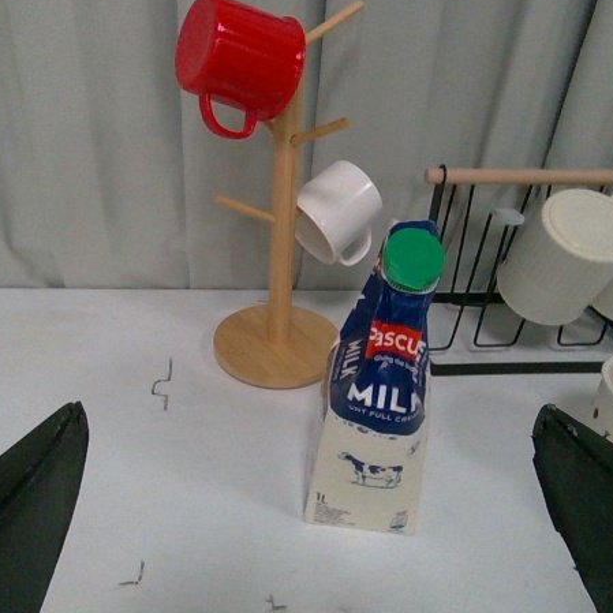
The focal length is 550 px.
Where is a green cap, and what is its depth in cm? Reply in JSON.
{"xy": [412, 257], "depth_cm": 26.9}
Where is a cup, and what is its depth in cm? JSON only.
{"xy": [340, 202], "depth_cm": 46.5}
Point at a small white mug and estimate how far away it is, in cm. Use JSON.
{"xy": [568, 251], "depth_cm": 41.5}
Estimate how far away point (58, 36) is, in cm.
45.2
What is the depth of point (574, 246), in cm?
41.5
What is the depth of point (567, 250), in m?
0.41
